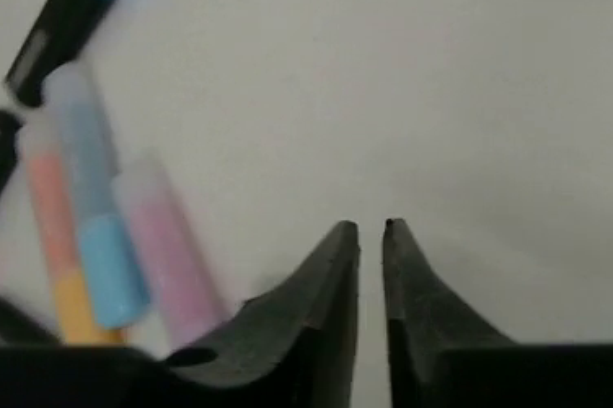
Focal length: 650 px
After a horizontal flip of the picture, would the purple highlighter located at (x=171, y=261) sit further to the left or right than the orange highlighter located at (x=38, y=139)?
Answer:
left
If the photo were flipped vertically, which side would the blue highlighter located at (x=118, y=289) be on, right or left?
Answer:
left
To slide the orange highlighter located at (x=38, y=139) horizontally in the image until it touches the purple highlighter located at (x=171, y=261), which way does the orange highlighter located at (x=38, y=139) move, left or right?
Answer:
right
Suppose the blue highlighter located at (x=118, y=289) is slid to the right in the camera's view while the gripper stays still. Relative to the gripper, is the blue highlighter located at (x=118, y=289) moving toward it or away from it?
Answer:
toward it
